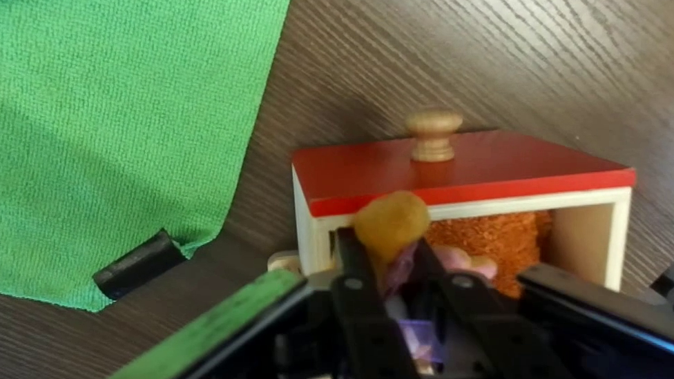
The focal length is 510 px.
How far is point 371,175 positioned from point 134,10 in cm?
13.4

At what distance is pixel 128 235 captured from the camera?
0.857 ft

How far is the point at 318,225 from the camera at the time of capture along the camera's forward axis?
6.75 inches

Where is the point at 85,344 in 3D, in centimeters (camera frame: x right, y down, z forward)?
(-14.5, 9.0, 28.0)

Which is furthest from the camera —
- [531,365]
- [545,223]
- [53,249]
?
[53,249]

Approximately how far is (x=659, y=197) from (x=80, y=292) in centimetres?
32.6

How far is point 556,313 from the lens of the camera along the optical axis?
0.408ft

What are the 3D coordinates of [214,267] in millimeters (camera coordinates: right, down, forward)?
(-68, 43, 276)

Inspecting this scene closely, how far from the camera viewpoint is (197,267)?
0.275 meters

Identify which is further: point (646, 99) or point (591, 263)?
point (646, 99)

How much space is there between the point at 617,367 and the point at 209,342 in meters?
0.087

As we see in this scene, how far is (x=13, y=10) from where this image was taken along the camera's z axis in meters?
0.223

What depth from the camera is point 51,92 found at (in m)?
0.236

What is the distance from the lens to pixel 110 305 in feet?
0.901

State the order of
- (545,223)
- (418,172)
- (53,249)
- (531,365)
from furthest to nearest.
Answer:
(53,249) > (545,223) > (418,172) > (531,365)

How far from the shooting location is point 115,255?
0.863 ft

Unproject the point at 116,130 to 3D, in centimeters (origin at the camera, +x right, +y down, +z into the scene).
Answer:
(-10.9, -2.9, 24.5)

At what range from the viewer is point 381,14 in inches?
9.71

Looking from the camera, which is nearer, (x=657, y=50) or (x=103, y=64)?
(x=103, y=64)

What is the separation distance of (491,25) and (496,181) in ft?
0.352

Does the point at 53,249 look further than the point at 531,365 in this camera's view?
Yes

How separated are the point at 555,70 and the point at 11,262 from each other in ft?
0.985

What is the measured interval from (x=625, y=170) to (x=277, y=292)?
0.449 ft
